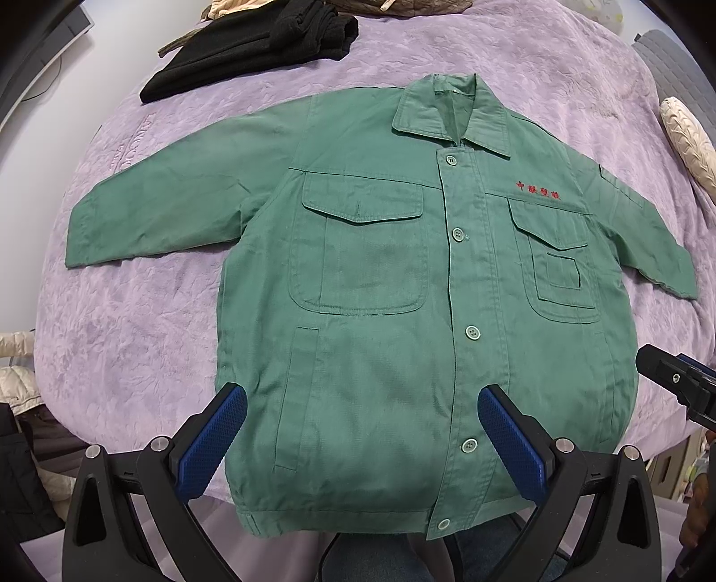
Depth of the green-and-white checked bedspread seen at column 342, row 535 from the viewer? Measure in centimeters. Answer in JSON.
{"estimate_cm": null}
Need the farther of the spot at column 552, row 132 and the spot at column 382, row 412 from the camera. Answer in JSON.
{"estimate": "spot at column 552, row 132"}
how far away is the green work jacket seen at column 384, row 278 from the camera in this shot
Measure in centimeters. Answer in JSON.
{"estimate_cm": 26.1}
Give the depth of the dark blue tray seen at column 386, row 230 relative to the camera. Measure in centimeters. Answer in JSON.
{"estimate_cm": null}
Please give distance of the purple bedspread seen at column 148, row 323 from the spot at column 247, row 231. Measure in centimeters. Answer in JSON.
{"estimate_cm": 16.6}
